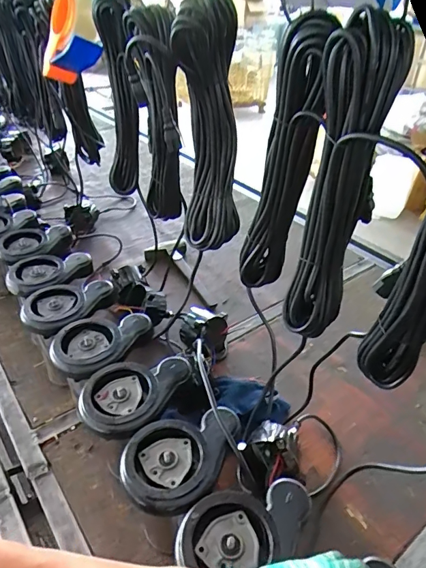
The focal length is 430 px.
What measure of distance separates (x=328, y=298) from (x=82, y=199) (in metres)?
0.949

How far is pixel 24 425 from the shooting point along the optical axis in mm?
784

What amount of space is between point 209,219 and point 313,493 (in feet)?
1.546

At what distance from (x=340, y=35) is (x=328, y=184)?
0.138 meters

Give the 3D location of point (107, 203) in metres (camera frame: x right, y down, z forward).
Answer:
(-0.383, -0.292, 1.540)

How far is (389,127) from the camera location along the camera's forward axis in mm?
1082

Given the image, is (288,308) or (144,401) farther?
(144,401)

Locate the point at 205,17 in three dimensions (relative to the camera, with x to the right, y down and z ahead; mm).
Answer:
(-9, -307, 486)

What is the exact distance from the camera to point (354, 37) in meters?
0.367

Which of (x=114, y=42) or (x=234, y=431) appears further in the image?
(x=114, y=42)

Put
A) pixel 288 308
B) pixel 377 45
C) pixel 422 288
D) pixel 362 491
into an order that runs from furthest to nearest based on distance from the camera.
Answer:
pixel 362 491, pixel 288 308, pixel 422 288, pixel 377 45

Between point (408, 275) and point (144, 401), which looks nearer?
point (408, 275)

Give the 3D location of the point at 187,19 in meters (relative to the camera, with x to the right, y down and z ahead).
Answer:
(-0.030, -0.314, 0.500)

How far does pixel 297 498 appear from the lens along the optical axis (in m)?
0.512

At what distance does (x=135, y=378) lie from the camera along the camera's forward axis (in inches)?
25.69

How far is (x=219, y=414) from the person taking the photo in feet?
1.953

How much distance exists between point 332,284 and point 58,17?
762 millimetres

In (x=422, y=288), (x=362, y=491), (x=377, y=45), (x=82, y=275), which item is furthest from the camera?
(x=82, y=275)

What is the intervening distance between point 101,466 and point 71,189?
996 millimetres

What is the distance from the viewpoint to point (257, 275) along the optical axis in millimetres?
633

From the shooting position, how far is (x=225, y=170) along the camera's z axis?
2.079 feet

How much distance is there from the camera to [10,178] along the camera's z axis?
1220mm

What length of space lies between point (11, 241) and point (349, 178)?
776mm
